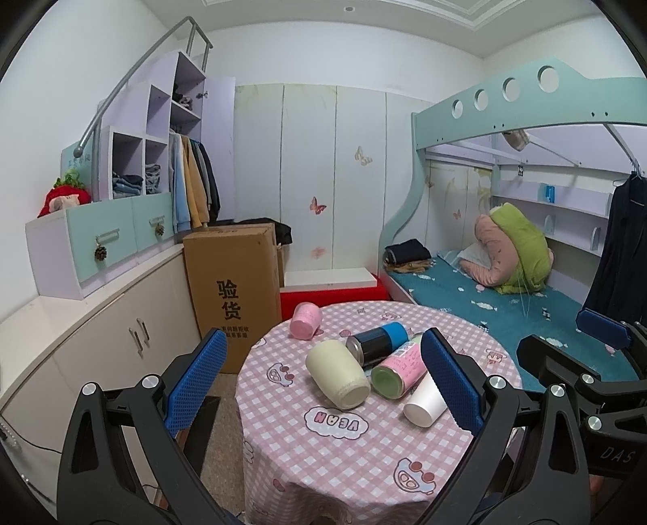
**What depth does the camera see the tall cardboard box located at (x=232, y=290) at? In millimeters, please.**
I'd estimate 1144 mm.

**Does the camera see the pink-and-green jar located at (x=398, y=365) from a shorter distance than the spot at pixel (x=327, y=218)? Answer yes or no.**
Yes

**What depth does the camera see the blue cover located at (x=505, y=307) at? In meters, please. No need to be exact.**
The camera is 1.11 m from the blue cover located at (x=505, y=307).

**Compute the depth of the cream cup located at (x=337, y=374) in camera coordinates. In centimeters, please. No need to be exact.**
About 33 cm from the camera.

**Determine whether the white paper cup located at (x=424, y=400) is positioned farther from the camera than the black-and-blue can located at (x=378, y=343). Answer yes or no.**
No

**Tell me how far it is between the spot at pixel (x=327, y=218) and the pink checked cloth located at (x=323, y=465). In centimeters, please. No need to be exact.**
Roughly 168 cm in a straight line.

